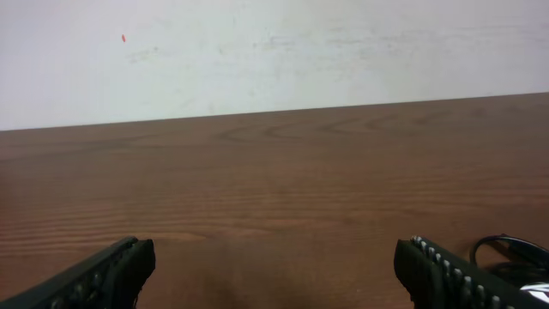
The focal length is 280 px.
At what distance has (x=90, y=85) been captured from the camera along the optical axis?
1.766 ft

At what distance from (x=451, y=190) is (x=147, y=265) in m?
0.396

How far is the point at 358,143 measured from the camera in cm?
48.5

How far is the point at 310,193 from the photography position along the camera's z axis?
0.375 meters

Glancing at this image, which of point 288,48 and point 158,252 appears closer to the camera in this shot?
point 158,252

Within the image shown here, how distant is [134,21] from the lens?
0.496m

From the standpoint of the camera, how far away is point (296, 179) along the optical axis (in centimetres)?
40.2

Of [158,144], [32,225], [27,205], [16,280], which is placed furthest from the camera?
[158,144]

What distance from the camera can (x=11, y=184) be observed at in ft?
1.338

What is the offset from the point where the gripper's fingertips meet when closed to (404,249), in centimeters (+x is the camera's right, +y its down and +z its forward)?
(4.6, -0.1, 0.2)

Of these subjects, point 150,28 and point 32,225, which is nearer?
point 32,225

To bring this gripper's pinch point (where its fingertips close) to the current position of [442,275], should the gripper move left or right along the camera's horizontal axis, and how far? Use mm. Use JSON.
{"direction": "right", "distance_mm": 46}

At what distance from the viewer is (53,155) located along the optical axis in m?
0.477

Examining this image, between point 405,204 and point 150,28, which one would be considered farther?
point 150,28

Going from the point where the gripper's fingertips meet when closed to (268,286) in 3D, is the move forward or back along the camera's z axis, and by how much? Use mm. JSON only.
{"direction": "forward", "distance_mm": 167}

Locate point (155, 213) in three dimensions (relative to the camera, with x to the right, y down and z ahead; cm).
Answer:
(-15.2, 7.3, 35.0)

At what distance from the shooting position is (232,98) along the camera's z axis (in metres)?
0.587

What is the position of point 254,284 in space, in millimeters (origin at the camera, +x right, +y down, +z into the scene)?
(-21, 123, 264)

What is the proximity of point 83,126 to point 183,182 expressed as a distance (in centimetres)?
32.7

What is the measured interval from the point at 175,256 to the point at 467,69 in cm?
69.9

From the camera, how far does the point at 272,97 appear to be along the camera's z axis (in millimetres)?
596

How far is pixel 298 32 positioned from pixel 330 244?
410 millimetres

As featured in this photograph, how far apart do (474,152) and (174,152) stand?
0.499 meters

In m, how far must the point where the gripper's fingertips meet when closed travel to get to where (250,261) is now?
0.207

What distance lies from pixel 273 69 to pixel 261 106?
0.082 m

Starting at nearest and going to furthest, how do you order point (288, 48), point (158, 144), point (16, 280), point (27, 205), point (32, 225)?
point (16, 280), point (32, 225), point (27, 205), point (158, 144), point (288, 48)

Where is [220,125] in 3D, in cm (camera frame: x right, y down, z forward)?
(-11.3, -5.8, 55.8)
